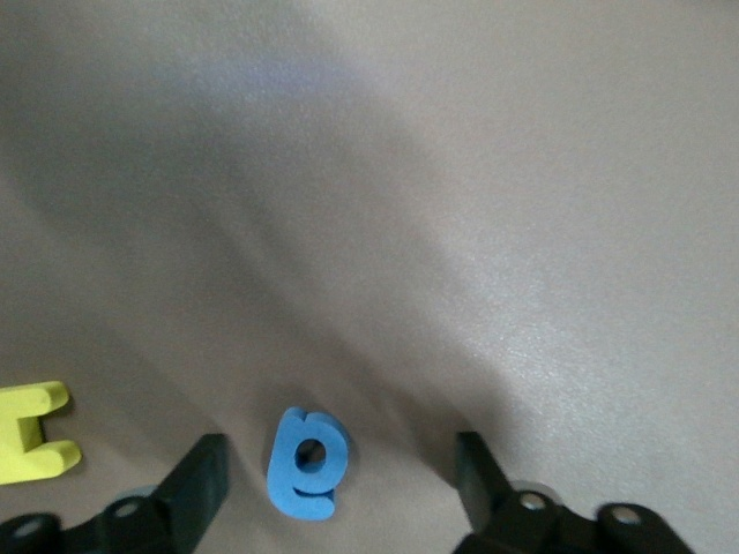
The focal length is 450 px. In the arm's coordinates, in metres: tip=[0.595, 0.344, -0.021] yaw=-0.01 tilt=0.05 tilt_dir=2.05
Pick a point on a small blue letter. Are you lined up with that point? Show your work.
Small blue letter: at (308, 465)
Spot straight below the gripper: (342, 441)
Error right in the image ≈ -0.009 m
Error up in the image ≈ 0.001 m
Image right, in the arm's axes = (cos(yaw), sin(yaw)) = (cos(-0.01), sin(-0.01)) = (1.000, -0.010)
Image up, in the arm's axes = (-sin(yaw), cos(yaw)) = (0.010, 1.000)
Move = error right × image right + error up × image up = -0.009 × (1.000, -0.010) + 0.001 × (0.010, 1.000) = (-0.009, 0.001) m
Goal = tip + move = (0.595, 0.344) + (-0.009, 0.001) = (0.586, 0.345) m
Length of the move = √((-0.009)² + 0.001²) = 0.009 m
Lined up (within 0.02 m)? 0.009 < 0.02, so yes
